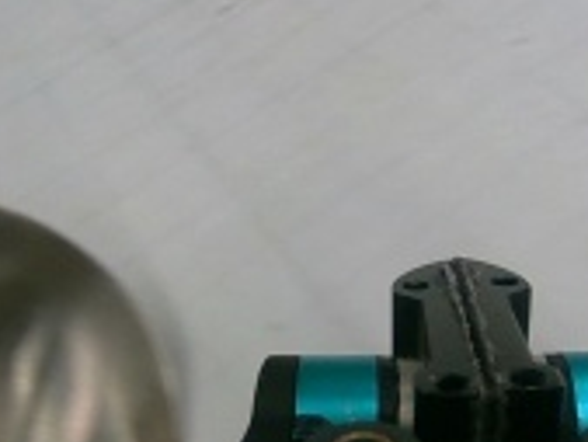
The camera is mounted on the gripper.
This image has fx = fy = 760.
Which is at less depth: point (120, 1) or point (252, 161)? point (252, 161)
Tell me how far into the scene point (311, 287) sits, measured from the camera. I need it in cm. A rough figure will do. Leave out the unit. 15
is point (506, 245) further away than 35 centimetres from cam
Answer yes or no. No.
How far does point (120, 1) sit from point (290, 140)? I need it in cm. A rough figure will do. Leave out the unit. 9
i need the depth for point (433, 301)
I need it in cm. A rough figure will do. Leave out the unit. 9
